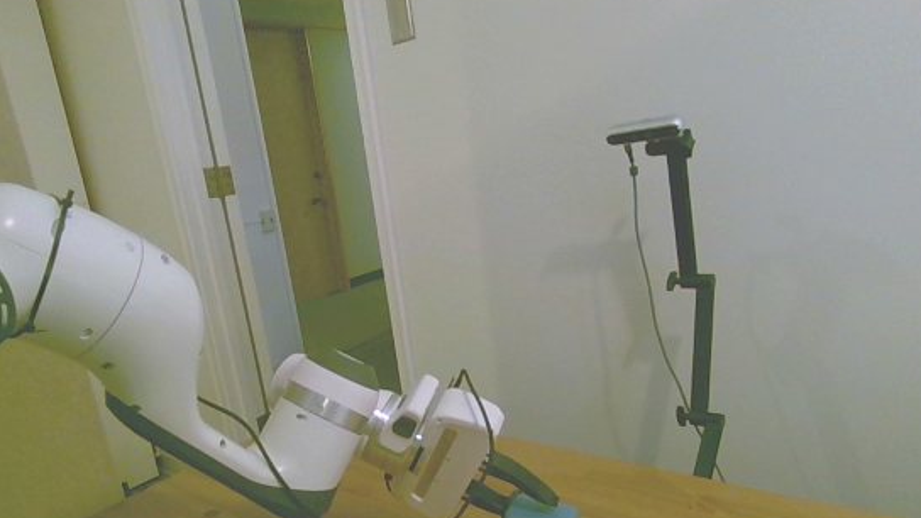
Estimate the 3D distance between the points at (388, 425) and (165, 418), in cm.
26.0
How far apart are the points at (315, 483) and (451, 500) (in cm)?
20.3
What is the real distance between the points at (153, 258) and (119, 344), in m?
0.071
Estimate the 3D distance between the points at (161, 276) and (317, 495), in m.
0.268
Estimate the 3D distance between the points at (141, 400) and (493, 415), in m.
0.351
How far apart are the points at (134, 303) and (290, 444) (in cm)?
22.1
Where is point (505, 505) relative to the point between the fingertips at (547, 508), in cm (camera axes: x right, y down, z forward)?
-4.8, -0.1, 1.1
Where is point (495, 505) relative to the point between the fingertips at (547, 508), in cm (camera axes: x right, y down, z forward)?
-6.0, -0.1, 1.1
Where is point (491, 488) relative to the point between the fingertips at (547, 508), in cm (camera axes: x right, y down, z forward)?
-6.3, -1.8, 2.2
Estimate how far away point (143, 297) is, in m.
0.500
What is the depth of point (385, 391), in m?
0.779
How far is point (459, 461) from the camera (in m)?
0.749
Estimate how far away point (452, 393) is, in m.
0.730
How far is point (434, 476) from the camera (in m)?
0.781
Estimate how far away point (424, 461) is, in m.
0.771
